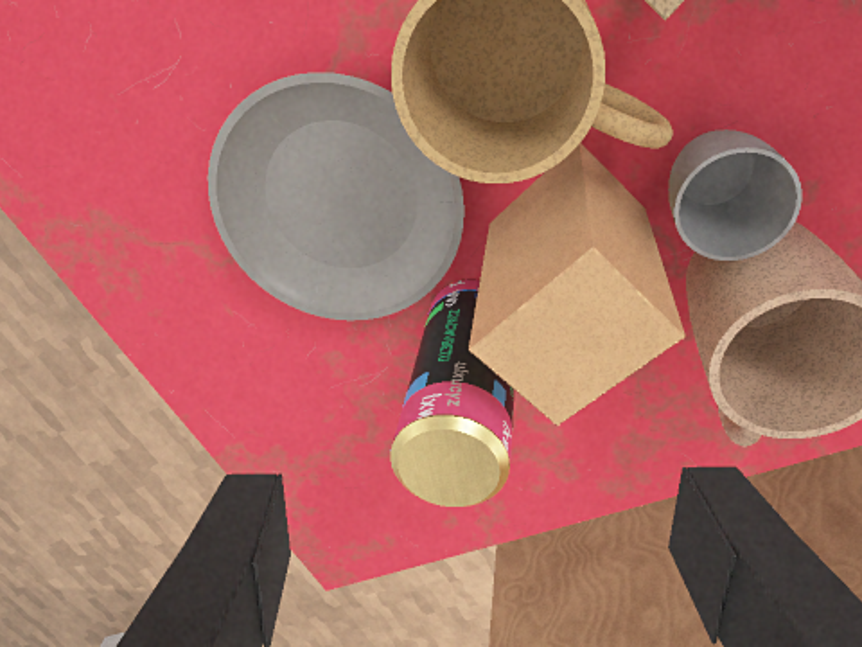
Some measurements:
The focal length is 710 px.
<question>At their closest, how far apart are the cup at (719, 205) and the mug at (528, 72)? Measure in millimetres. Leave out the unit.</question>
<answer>15</answer>
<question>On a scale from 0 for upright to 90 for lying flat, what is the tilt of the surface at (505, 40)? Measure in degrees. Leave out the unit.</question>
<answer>90</answer>
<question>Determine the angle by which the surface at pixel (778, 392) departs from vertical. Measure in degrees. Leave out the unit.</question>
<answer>1</answer>
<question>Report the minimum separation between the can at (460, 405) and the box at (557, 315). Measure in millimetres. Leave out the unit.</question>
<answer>22</answer>
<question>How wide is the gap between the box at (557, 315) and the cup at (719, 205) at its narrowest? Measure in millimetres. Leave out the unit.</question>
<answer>12</answer>
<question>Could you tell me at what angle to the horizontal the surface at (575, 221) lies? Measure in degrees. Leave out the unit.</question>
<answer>90</answer>
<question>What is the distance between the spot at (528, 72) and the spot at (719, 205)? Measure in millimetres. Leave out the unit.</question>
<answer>118</answer>
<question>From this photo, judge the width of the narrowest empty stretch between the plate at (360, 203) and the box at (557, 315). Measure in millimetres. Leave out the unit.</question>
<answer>14</answer>
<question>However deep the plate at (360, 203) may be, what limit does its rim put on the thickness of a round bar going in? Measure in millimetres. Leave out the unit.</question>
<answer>131</answer>
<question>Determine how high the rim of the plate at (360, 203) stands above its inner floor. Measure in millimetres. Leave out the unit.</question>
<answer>14</answer>
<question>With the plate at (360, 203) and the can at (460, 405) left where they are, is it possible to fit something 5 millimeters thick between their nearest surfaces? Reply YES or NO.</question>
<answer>YES</answer>
